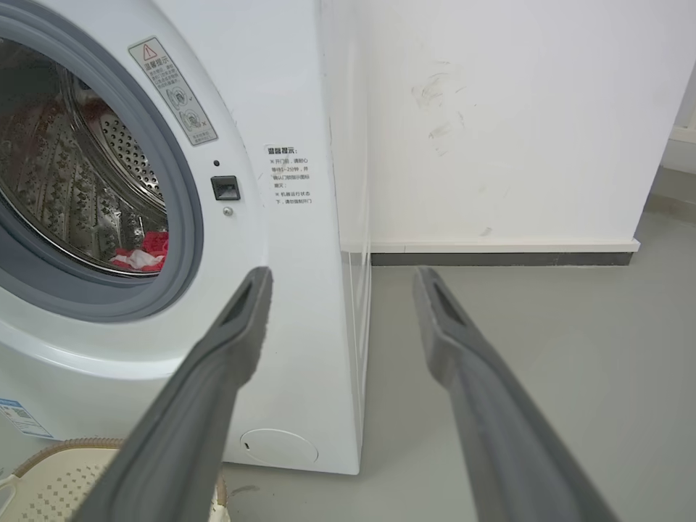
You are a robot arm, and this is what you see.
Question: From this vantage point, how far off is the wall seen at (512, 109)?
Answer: about 0.770 metres

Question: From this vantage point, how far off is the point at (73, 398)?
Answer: about 0.505 metres

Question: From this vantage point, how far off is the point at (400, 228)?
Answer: about 0.969 metres

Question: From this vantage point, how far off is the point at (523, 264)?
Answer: about 0.974 metres

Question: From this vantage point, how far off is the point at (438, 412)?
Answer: about 0.644 metres

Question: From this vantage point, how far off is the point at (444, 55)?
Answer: about 0.730 metres

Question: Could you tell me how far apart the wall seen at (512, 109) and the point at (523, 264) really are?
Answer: about 0.410 metres

